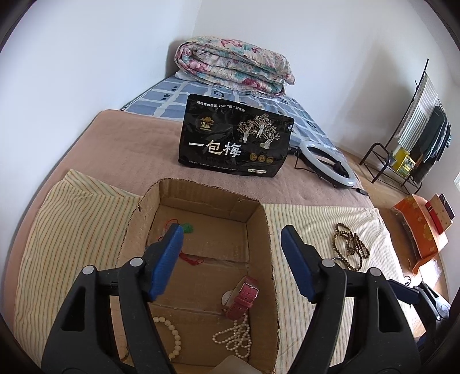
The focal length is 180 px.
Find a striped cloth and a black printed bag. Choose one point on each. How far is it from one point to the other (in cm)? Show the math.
Striped cloth: pixel (80, 222), depth ≈ 19.9 cm
Black printed bag: pixel (224, 135), depth ≈ 35.5 cm
Offset in the image plane ≈ 27.4 cm
Depth offset = 35.5 - 19.9 = 15.6 cm
Distance = √(offset in the image plane² + depth offset²) = √(27.4² + 15.6²) = 31.5 cm
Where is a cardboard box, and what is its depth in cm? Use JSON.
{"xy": [230, 236], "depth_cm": 27.4}
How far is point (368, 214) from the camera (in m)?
0.446
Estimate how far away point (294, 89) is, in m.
1.410
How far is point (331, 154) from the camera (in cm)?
64.2
